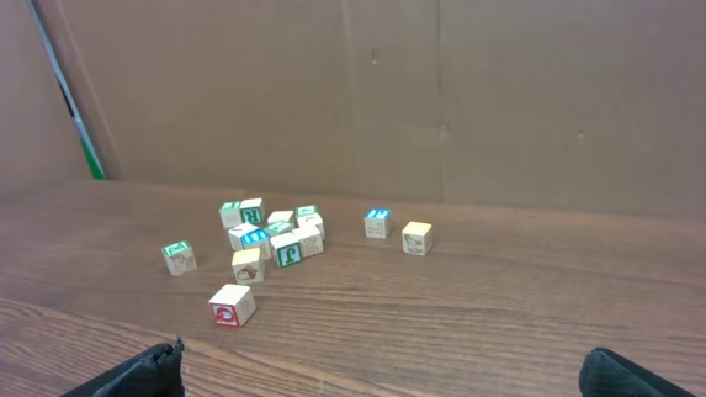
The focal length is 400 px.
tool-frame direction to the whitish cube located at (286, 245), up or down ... down
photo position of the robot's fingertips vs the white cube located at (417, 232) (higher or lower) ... lower
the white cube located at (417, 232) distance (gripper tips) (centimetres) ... 40.0
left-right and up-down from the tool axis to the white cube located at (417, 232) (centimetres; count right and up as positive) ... 3.0, -14.7
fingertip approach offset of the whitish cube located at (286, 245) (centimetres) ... 36.4
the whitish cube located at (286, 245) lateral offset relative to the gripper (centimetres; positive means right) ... -13.1
